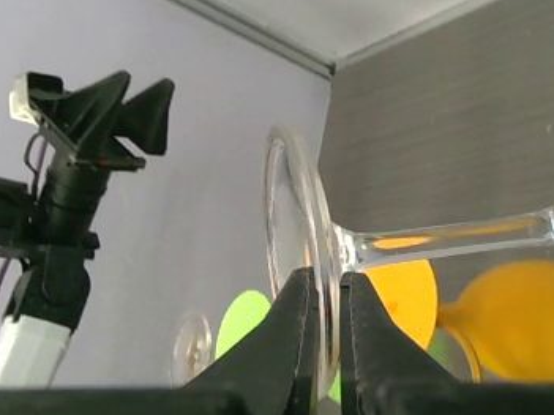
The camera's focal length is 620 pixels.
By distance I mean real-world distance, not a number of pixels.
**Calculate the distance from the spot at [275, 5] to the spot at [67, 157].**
55.2 centimeters

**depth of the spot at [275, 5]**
102.7 centimeters

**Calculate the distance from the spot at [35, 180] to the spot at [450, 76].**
55.2 centimeters

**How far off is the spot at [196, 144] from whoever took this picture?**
103.6 centimeters

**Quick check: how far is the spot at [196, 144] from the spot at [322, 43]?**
29.5 centimeters

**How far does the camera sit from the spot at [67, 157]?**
59.6 centimeters

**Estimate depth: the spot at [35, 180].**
64.2 centimeters

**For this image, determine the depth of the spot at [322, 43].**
111.0 centimeters

